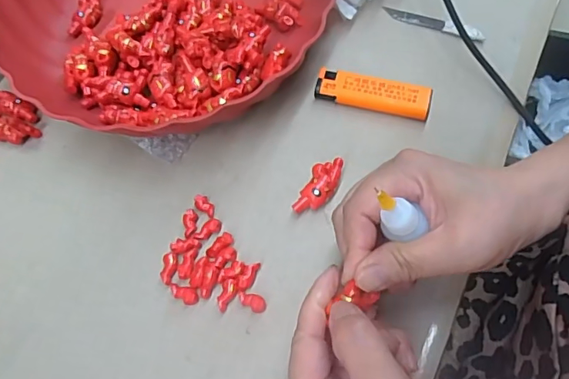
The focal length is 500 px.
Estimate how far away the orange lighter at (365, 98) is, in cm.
35.2
